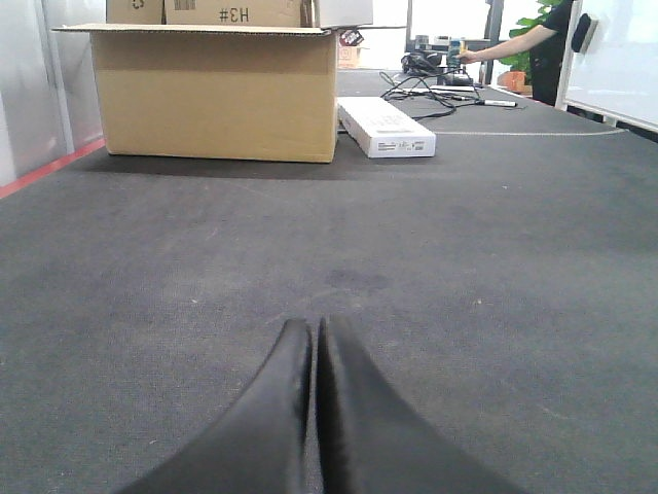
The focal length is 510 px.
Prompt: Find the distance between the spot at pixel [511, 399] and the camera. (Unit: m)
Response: Close to 0.370 m.

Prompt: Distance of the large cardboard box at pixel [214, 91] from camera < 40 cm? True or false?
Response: False.

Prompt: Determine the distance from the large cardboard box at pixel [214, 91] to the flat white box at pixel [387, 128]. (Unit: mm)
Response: I get 379 mm.

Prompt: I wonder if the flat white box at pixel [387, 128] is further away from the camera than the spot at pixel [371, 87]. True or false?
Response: False.

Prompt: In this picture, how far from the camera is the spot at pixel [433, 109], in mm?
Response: Looks like 1660 mm.

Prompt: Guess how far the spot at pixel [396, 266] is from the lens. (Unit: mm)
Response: Approximately 576 mm.

